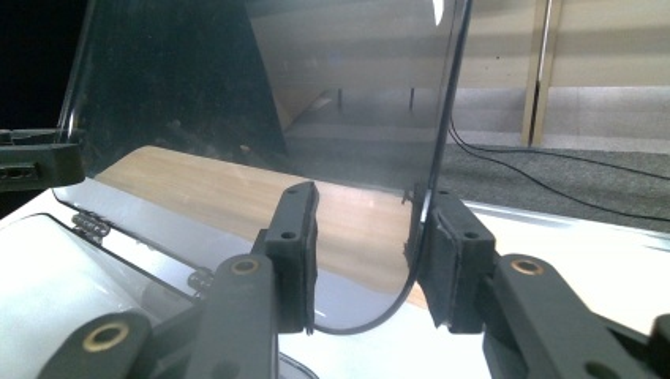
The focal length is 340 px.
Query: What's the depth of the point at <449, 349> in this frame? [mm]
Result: Around 181 mm.
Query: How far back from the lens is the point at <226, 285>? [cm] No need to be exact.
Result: Around 6 cm.
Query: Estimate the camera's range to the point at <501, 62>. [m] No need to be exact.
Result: Around 1.12 m.
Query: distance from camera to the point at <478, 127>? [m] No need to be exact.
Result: Around 1.46 m.
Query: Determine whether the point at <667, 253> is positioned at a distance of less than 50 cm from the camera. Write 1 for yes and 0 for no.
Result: 1
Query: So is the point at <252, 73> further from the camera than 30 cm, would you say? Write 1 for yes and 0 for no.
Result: 0
